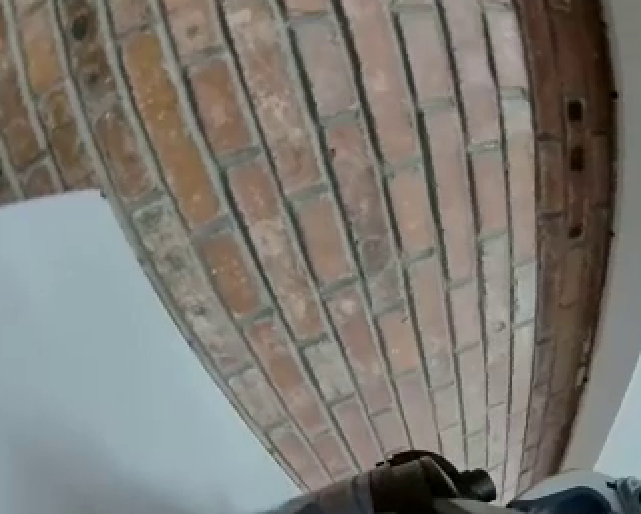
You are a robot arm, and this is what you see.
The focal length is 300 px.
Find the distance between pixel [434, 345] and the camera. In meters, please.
about 0.427 m
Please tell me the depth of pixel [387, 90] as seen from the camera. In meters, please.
about 0.341 m
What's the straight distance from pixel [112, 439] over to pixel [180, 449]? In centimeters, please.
about 8.5 cm
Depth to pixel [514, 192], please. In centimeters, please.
about 38.2 cm
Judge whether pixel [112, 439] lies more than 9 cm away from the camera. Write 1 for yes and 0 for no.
1
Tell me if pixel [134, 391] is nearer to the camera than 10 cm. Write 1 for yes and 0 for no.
0
